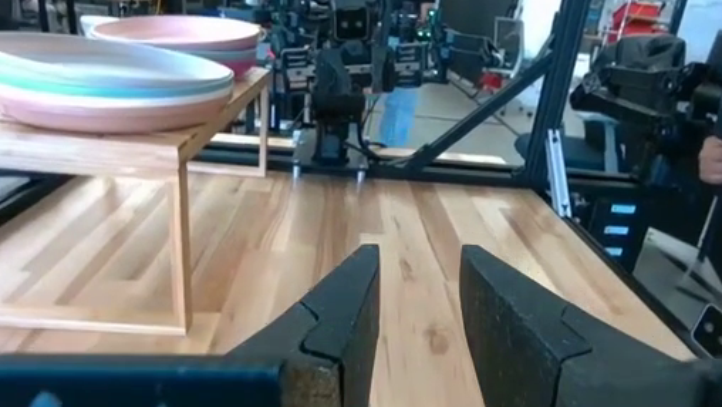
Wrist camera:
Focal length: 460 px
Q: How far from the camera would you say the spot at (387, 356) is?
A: around 40.0 cm
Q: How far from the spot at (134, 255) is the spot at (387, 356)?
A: around 30.0 cm
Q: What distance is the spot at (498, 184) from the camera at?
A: around 81.1 cm
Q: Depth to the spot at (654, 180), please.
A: around 81.1 cm
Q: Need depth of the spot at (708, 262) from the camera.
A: around 225.7 cm
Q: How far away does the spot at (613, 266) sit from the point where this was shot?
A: around 57.4 cm
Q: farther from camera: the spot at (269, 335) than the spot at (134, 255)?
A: no
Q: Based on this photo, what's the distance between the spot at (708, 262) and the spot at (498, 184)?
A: around 213.3 cm
